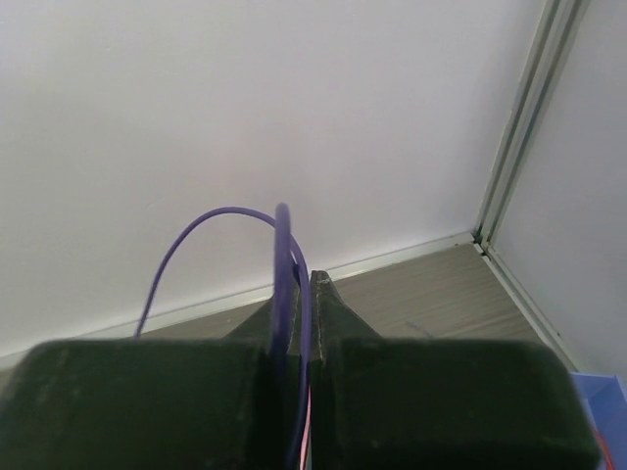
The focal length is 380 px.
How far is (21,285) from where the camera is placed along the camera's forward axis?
526 mm

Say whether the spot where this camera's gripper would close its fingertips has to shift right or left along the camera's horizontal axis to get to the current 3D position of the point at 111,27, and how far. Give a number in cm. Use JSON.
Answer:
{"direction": "left", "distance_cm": 18.2}

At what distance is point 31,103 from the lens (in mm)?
370

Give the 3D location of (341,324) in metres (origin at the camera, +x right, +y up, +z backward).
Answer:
(0.006, -0.021, -0.090)

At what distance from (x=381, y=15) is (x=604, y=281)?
419 mm

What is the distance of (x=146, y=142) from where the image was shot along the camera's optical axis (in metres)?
0.428

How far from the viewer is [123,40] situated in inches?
13.90

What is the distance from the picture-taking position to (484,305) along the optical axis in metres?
0.589

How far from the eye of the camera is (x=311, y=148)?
0.491 metres

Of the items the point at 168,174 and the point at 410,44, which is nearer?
the point at 410,44

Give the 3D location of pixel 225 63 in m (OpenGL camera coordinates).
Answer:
(-0.091, 0.176, -0.391)

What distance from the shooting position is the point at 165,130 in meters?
0.425

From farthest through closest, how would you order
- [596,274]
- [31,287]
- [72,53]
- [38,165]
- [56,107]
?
[31,287]
[596,274]
[38,165]
[56,107]
[72,53]

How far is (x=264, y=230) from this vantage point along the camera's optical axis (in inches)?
22.53

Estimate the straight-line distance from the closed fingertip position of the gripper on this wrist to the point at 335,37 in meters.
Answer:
0.339

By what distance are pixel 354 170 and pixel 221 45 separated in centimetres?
23.8

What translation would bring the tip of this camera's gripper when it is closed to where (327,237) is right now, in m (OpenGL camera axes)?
(0.023, 0.013, -0.471)

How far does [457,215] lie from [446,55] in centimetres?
29.9

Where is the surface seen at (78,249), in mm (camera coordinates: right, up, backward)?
(-315, -20, -508)

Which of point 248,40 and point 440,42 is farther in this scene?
point 440,42

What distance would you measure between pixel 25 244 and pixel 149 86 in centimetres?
27.2

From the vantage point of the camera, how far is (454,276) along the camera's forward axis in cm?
63.1

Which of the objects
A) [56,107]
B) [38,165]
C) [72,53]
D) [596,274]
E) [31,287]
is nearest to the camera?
[72,53]

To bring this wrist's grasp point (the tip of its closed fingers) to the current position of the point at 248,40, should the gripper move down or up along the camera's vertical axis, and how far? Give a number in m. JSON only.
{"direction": "up", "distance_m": 0.212}

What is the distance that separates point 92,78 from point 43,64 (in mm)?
39

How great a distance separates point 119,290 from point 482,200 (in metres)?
0.608

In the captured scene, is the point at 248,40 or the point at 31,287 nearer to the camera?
the point at 248,40
